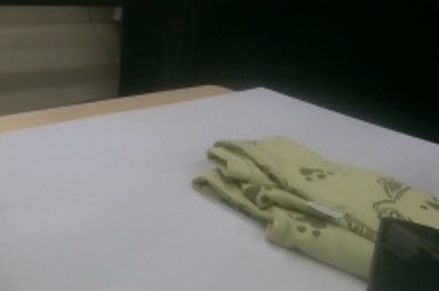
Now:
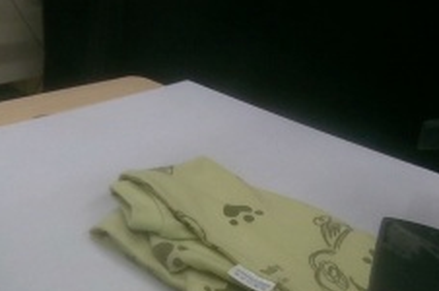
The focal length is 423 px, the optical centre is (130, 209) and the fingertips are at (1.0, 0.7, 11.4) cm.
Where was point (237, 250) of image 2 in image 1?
[313, 194]
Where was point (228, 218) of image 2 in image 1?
[304, 176]
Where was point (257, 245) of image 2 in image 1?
[328, 193]
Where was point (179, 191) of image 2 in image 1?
[264, 154]
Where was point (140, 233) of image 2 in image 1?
[233, 182]
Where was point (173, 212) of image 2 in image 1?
[260, 166]
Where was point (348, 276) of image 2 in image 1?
[407, 217]
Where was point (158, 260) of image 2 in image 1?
[248, 199]
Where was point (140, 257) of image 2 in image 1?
[234, 197]
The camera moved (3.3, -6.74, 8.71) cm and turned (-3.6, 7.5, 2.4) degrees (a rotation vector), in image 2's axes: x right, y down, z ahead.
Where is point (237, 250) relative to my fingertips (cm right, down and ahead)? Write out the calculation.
Match in image 1: (313, 194)
Lens distortion: small
Without the rotation = (313, 194) rotated by (3.6, -7.5, -2.4) degrees = (250, 162)
Disparity in y = 162 − 250 = -88 px
Pixels from centre = 162 − 209 = -47 px
Depth = (focal length × move down − pixels from centre × move ahead) / disparity = (423 × (-6.74) − (-47) × 8.71) / (-88) = (-2851.02 − (-409.37)) / (-88) = -2441.65 / (-88) = 27.7 cm
Right of the camera = (x − centre x) × depth / focal length = (237 − 130) × 27.7 / 423 = 7.0 cm
Down from the camera = (y − centre y) × depth / focal length = (250 − 209) × 27.7 / 423 = 2.7 cm
From the fingertips = (right, down, depth) − fingertips = (7.0, 2.7, 27.7) − (1.0, 0.7, 11.4) = (6.0, 2.0, 16.3) cm
Between the fingers? no
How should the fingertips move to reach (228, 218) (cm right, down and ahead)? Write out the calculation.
Match in image 1: (304, 176)
Lens distortion: small
Without the rotation = (304, 176) rotated by (3.6, -7.5, -2.4) degrees = (241, 145)
Disparity in y = 145 − 218 = -73 px
Pixels from centre = 145 − 209 = -64 px
Depth = (focal length × move down − pixels from centre × move ahead) / disparity = (423 × (-6.74) − (-64) × 8.71) / (-73) = (-2851.02 − (-557.44)) / (-73) = -2293.58 / (-73) = 31.4 cm
Right of the camera = (x − centre x) × depth / focal length = (228 − 130) × 31.4 / 423 = 7.3 cm
Down from the camera = (y − centre y) × depth / focal length = (218 − 209) × 31.4 / 423 = 0.7 cm
From the fingertips = (right, down, depth) − fingertips = (7.3, 0.7, 31.4) − (1.0, 0.7, 11.4) = (6.3, 0.0, 20.0) cm
Between the fingers? no
